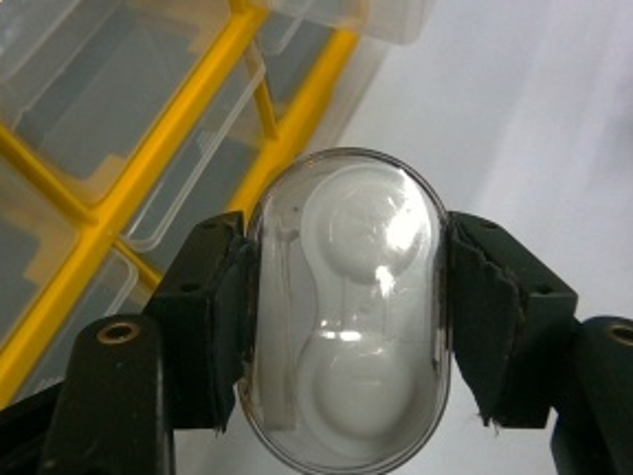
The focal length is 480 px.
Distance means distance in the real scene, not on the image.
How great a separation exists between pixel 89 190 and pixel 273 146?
0.482ft

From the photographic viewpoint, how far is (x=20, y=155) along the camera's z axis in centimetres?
13.6

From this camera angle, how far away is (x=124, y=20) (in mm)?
167

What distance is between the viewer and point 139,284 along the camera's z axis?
0.707ft

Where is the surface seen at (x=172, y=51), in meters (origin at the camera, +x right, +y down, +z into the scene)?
(-0.060, -0.077, 0.193)

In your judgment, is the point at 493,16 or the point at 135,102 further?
the point at 493,16

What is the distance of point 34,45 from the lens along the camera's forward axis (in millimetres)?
123

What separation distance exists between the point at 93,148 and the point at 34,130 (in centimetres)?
2.6

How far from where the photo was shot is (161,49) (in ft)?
0.615

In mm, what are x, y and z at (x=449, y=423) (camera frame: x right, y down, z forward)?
(68, 95, 247)

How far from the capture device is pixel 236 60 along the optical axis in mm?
223

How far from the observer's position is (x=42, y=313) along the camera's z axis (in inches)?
6.42

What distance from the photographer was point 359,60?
36.3 centimetres

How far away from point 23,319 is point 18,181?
50mm

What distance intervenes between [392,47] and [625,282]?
227 mm

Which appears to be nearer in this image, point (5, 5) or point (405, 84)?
point (5, 5)

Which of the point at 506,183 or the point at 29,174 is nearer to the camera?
the point at 29,174

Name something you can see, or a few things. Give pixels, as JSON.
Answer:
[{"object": "clear drawers", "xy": [69, 104]}, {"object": "clear oval case", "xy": [343, 311]}]
